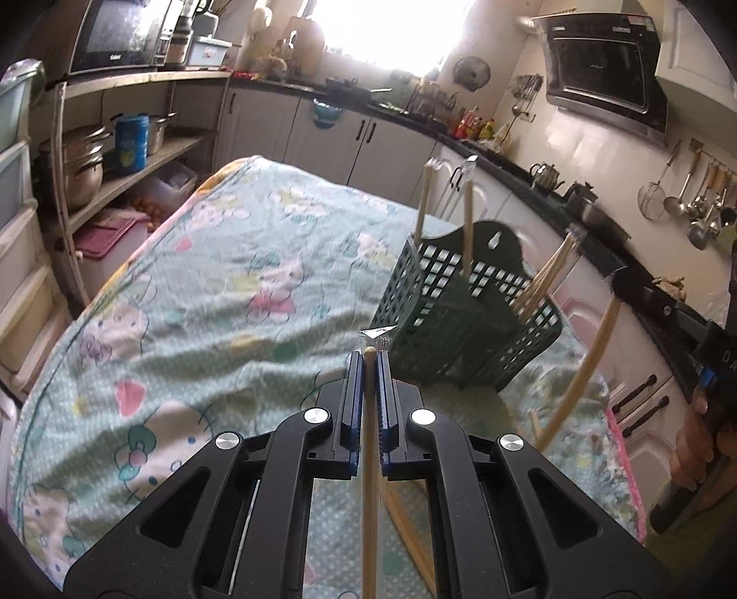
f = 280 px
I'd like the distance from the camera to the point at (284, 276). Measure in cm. 32.9
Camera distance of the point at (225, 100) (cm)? 114.9
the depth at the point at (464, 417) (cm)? 26.3
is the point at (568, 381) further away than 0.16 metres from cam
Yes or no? yes
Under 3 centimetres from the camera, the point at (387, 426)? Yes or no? no
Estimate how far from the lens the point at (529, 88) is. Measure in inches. 54.1
